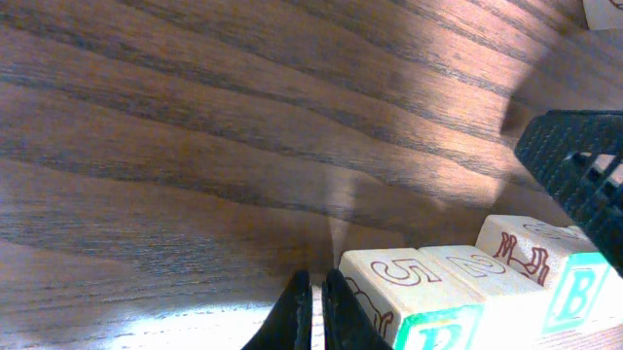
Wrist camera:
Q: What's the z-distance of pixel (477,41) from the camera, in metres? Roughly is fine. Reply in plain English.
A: The camera is separated from pixel (477,41) by 0.10m.
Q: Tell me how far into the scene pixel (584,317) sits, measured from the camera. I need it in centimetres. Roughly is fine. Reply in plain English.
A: The camera is separated from pixel (584,317) by 11cm.
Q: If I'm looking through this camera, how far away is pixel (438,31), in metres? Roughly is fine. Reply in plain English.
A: Pixel (438,31) has a depth from the camera of 0.09m.
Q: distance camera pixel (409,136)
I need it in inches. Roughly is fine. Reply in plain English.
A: In this image, the depth of pixel (409,136) is roughly 4in.
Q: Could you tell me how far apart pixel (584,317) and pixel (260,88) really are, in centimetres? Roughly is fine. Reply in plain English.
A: Taking depth into account, pixel (584,317) and pixel (260,88) are 13cm apart.
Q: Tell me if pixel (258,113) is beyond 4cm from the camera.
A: Yes.
